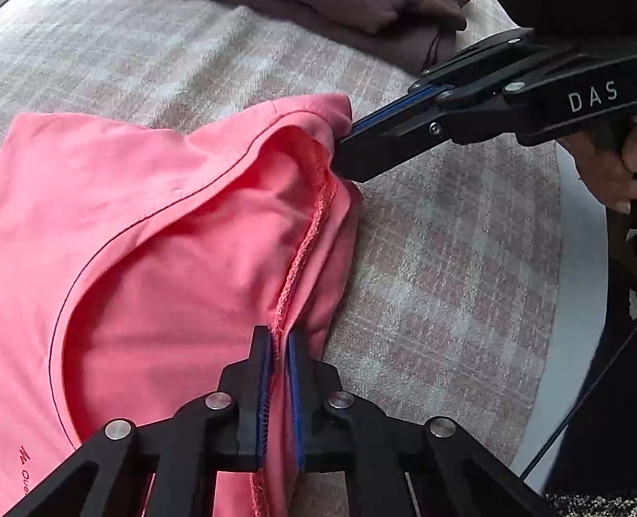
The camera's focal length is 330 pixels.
> Camera distance of the spot at pixel (x=505, y=477)?
1. 2.9cm
2. 5.1cm
2
> Can you measure the spot at pixel (x=63, y=406) to the spot at pixel (x=133, y=209)?
1. 15.7cm
2. 9.3cm
2
> Find the distance between the spot at pixel (x=63, y=406) and the camera.
1. 9.3cm
2. 5.5cm
3. 15.8cm
4. 26.7cm
1
> Checking: how far is the spot at pixel (x=185, y=102) from my camera right now?
1. 8.7cm
2. 32.2cm
3. 16.7cm
3
> What depth does the camera see the spot at pixel (x=171, y=19) at?
1. 27.3cm
2. 18.8cm
2
> Distance of the spot at pixel (x=147, y=199) from the lens?
1. 8.3cm
2. 12.6cm
3. 5.4cm
2
> Tell me the distance between the spot at pixel (x=185, y=102) and the spot at pixel (x=217, y=317).
1. 13.2cm
2. 24.2cm
1
